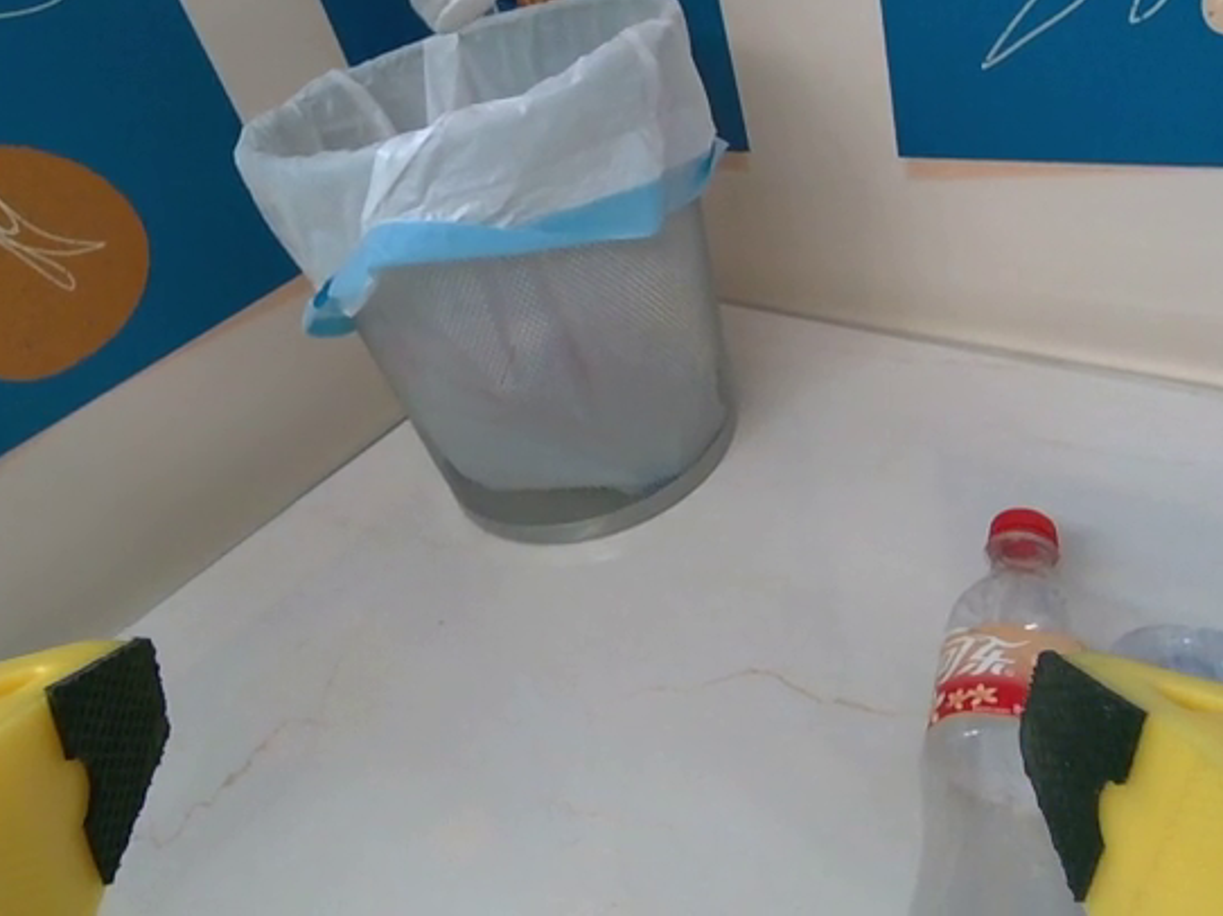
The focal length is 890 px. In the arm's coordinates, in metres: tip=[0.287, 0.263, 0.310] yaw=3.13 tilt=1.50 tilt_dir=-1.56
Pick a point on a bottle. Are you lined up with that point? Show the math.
Bottle: pixel (987, 858)
Where the gripper would land, going straight down: below the picture
Offset right in the picture: about 0.075 m
Offset up in the picture: about 0.135 m
Picture right, in the arm's axes = (cos(yaw), sin(yaw)) = (cos(3.13), sin(3.13)) = (-1.000, 0.012)
Picture up, in the arm's axes = (-sin(yaw), cos(yaw)) = (-0.012, -1.000)
Move = offset right * picture right + offset up * picture up = 0.075 * (-1.000, 0.012) + 0.135 * (-0.012, -1.000) = (-0.077, -0.134) m
Goal = tip + move = (0.287, 0.263) + (-0.077, -0.134) = (0.210, 0.129) m
Distance to move = sqrt((-0.077)^2 + (-0.134)^2) = 0.155 m
Lined up (within 0.02 m)? 0.155 >= 0.02, so no
